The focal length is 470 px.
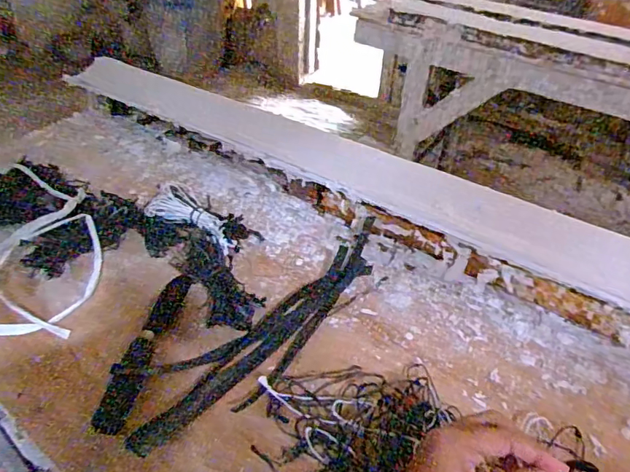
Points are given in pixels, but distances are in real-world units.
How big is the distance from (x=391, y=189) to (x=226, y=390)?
1.078 ft

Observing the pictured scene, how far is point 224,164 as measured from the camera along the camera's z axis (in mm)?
767

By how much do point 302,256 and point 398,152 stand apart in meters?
1.04

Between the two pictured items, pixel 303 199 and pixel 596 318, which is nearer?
pixel 596 318

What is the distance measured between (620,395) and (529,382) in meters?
0.09

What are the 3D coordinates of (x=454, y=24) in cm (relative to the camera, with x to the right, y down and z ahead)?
(38.3, -58.7, 129.5)

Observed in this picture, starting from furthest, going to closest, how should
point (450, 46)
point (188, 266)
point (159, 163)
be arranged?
point (450, 46), point (159, 163), point (188, 266)

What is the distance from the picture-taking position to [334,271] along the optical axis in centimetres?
58.6

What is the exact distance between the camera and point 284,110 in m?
2.53

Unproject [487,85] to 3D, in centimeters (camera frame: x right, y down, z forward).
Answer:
(48.7, -43.0, 134.3)

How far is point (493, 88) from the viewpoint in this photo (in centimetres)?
134.4

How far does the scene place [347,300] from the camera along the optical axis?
1.854 ft

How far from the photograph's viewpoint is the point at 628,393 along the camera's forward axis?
1.621 feet

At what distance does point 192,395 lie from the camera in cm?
45.3

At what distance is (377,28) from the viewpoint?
1401 mm

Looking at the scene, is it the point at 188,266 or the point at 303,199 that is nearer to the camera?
the point at 188,266

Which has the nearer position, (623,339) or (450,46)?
(623,339)

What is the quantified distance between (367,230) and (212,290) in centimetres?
23.1

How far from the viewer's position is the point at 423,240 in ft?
2.04

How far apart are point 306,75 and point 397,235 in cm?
231.1

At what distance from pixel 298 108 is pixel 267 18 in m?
0.49

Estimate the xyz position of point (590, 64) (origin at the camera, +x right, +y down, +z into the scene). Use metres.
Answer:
(0.676, -0.425, 1.174)

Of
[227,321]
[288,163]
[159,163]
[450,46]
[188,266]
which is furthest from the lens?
[450,46]
